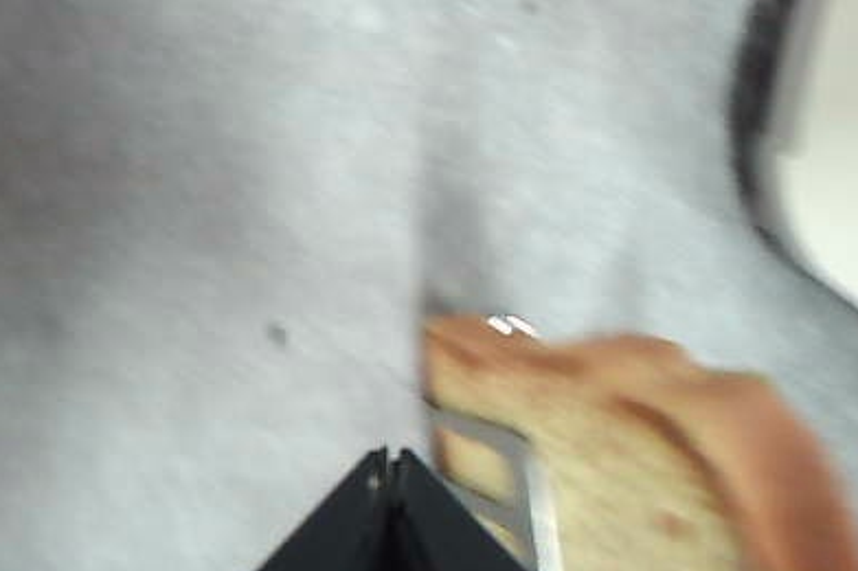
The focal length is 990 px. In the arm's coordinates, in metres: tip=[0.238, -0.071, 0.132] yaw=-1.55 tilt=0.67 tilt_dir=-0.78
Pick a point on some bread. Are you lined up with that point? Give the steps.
Bread: pixel (707, 530)
Where the gripper would land, going straight down: (135, 454)
Offset right in the picture ≈ 0.055 m
Offset up in the picture ≈ -0.006 m
Picture right, in the arm's axes = (cos(yaw), sin(yaw)) = (cos(-1.55), sin(-1.55)) = (0.021, -1.000)
Picture up, in the arm's axes = (-sin(yaw), cos(yaw)) = (1.000, 0.021)
Move = offset right × picture right + offset up × picture up = 0.055 × (0.021, -1.000) + (-0.006) × (1.000, 0.021) = (-0.005, -0.055) m
Goal = tip + move = (0.238, -0.071) + (-0.005, -0.055) = (0.233, -0.126) m
Length of the move = √((-0.005)² + (-0.055)²) = 0.055 m
Lined up (within 0.02 m)? 0.055 ≥ 0.02, so no
